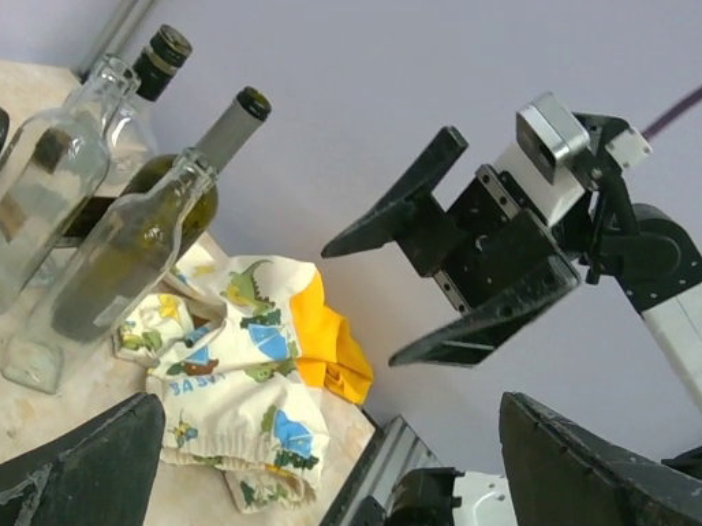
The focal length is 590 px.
The approach-axis offset between the TCP and the bottle at [127, 253] is 0.239 m.
To bring the tool in line with the bottle at [127, 253], nudge it left.
